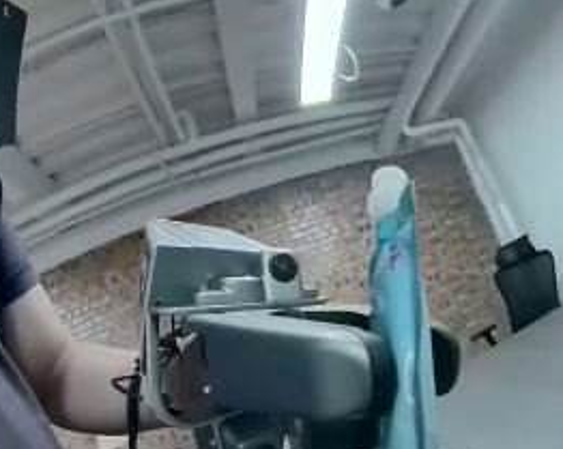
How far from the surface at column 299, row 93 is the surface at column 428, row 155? 5.1 ft
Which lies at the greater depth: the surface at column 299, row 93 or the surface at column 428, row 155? the surface at column 428, row 155
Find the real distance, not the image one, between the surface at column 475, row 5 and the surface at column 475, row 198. 5.6 ft
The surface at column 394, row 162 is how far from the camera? 9.2 ft
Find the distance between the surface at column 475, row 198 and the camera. 8.6 ft
